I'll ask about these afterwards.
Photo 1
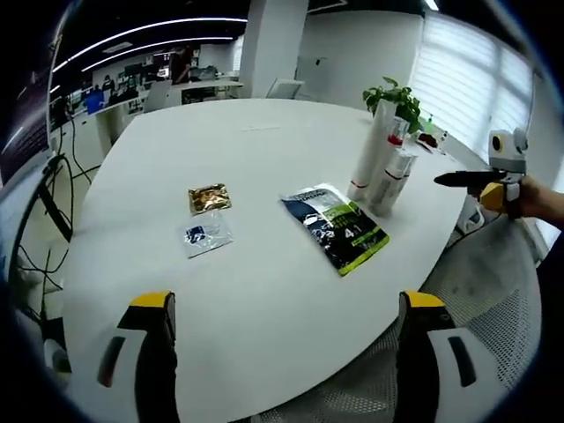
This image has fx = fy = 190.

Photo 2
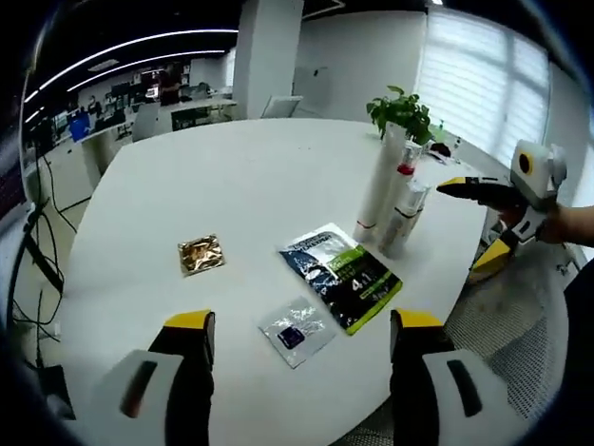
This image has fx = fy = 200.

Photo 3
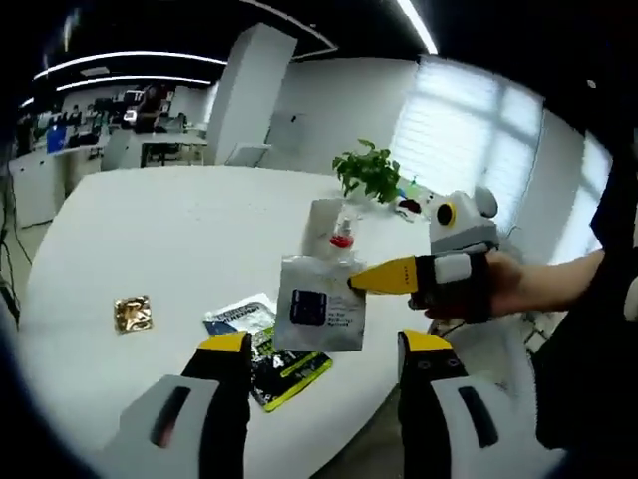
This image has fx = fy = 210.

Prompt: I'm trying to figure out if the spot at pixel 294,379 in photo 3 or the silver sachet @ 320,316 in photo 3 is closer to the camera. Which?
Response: the silver sachet @ 320,316 in photo 3

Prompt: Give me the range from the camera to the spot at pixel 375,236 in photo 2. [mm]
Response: about 321 mm

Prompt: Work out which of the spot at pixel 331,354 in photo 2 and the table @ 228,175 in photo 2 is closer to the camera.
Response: the spot at pixel 331,354 in photo 2

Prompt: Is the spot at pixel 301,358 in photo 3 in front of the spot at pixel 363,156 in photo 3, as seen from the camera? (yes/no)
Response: yes

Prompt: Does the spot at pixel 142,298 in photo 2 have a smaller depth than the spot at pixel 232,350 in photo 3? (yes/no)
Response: no

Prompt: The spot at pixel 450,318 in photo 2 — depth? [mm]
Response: about 216 mm

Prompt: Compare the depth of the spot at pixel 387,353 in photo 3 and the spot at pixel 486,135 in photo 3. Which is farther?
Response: the spot at pixel 486,135 in photo 3

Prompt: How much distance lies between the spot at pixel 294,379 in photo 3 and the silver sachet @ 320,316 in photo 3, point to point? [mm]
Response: about 148 mm

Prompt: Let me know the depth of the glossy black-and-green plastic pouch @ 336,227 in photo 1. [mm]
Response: about 266 mm

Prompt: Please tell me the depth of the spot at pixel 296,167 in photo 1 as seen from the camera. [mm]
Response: about 389 mm

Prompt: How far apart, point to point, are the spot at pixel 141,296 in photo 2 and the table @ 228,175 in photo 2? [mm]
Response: about 342 mm

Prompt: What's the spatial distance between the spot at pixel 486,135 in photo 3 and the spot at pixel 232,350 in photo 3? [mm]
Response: about 2671 mm

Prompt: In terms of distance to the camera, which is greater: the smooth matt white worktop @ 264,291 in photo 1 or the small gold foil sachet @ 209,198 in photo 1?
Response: the small gold foil sachet

